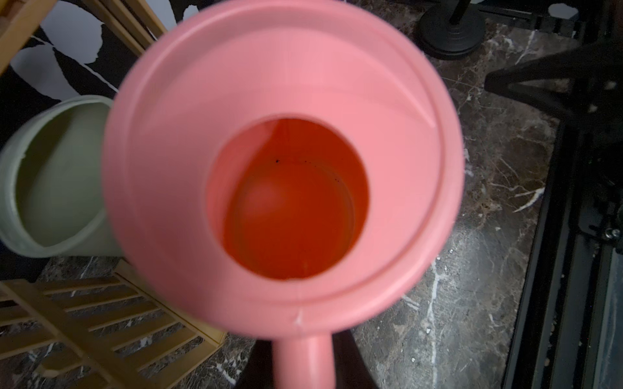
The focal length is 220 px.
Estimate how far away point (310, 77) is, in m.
0.057
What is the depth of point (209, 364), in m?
0.316
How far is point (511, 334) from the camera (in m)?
0.280
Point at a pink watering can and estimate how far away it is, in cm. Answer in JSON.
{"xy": [269, 84], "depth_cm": 5.7}
